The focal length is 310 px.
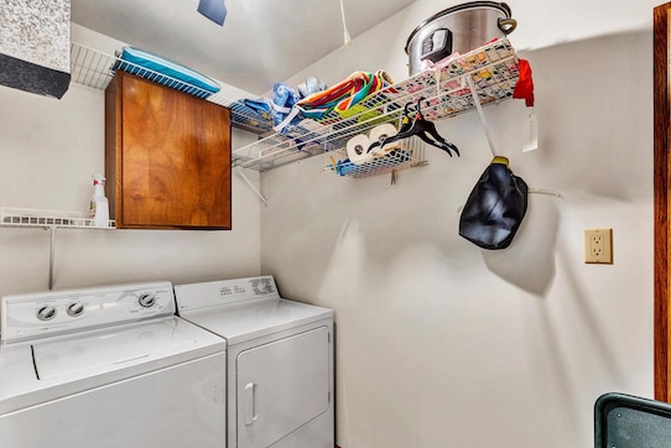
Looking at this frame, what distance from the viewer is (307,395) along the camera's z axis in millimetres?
1698

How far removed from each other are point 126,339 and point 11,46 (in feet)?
3.81

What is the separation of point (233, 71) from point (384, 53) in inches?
42.3

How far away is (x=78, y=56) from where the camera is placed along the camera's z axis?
150cm

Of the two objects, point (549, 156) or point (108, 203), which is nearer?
point (549, 156)

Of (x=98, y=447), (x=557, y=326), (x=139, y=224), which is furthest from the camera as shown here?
(x=139, y=224)

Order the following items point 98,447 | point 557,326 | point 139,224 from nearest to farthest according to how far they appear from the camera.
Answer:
point 98,447, point 557,326, point 139,224

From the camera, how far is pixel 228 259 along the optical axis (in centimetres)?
230

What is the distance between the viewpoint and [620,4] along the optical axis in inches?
44.2

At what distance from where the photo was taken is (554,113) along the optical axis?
1236 mm

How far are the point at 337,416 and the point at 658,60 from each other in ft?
7.19

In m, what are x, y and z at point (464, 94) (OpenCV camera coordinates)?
(0.52, -0.52, 1.31)

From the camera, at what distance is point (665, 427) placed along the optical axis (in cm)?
85

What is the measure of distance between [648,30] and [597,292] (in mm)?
878

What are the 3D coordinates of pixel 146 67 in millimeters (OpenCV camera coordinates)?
(-927, -762, 1518)

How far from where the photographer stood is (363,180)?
6.07ft

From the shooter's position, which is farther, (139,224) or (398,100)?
(139,224)

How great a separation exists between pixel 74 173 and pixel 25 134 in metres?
0.26

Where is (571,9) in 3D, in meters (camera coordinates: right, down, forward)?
(0.87, -0.79, 1.22)

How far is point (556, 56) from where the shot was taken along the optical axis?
1.25 meters

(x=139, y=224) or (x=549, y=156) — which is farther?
(x=139, y=224)

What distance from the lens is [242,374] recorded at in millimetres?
1403

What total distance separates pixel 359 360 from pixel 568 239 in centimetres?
122
